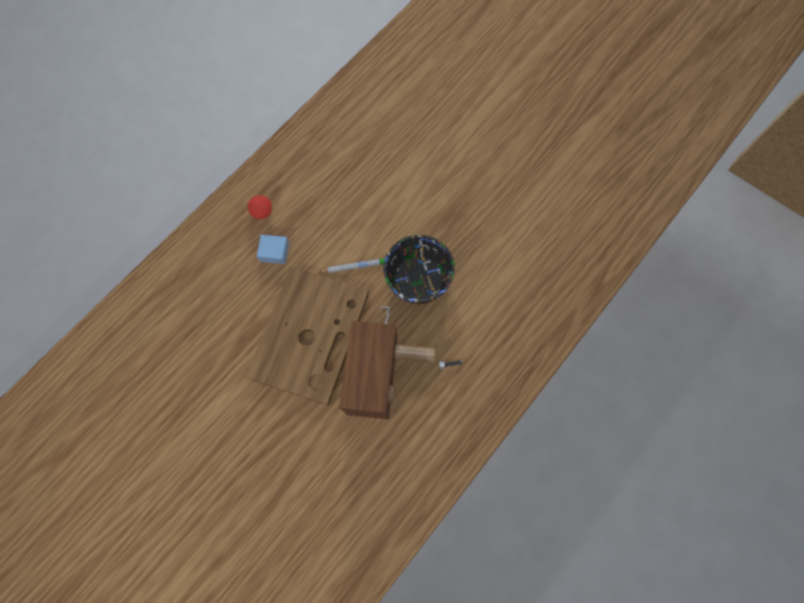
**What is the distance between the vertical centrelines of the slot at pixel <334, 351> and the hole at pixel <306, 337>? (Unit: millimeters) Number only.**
54

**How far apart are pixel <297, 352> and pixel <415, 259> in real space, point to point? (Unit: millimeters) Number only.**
258

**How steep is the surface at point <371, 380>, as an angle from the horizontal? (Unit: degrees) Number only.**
0

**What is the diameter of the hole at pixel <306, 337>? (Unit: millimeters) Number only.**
28

